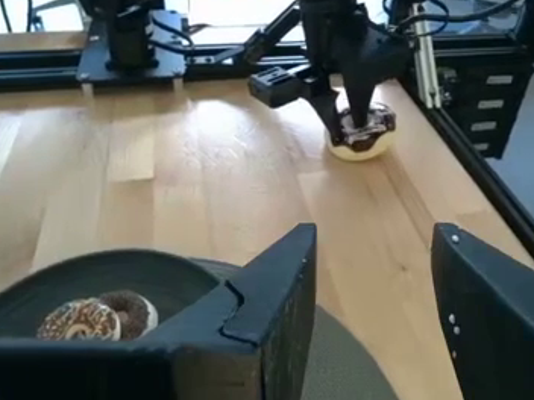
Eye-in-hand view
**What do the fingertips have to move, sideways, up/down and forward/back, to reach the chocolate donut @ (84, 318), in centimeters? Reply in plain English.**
Should be 16.8 cm to the left, 14.6 cm down and 15.8 cm forward.

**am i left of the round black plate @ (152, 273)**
no

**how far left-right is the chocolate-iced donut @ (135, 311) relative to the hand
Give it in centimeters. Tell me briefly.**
Maybe 14.8 cm to the left.

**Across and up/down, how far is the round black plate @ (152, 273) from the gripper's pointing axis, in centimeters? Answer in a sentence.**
The in-plane displacement from the gripper axis to the round black plate @ (152, 273) amounts to 15.0 cm to the left and 15.6 cm down.

